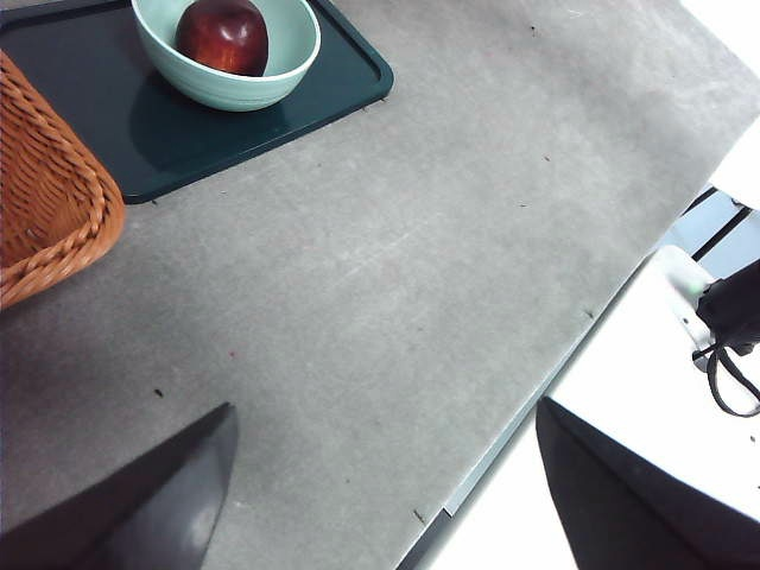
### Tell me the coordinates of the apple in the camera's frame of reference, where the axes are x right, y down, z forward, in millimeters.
-107, -161, 345

